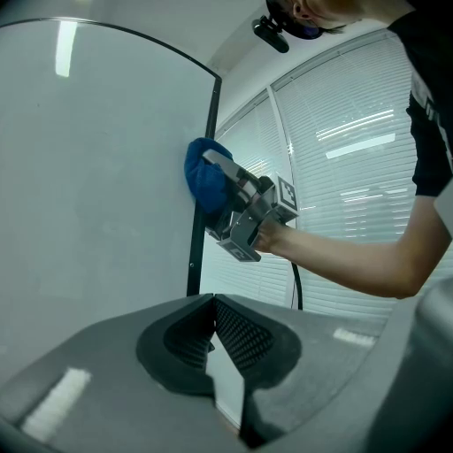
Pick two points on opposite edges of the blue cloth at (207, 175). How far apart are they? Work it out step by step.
True size ≈ 5.9 cm
Endpoints: (184, 172), (225, 178)
Apparent size = sqrt((225 - 184)^2 + (178 - 172)^2) = 41 px
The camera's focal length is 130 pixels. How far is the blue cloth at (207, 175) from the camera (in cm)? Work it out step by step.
Distance from the camera = focal length * true size / apparent size = 130 * 5.9 / 41 = 18.7 cm
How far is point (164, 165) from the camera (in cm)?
17.9
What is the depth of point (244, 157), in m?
0.83
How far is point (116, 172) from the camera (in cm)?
14.4
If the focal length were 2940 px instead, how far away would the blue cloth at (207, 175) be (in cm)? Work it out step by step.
Distance from the camera = focal length * true size / apparent size = 2940 * 5.9 / 41 = 423.1 cm
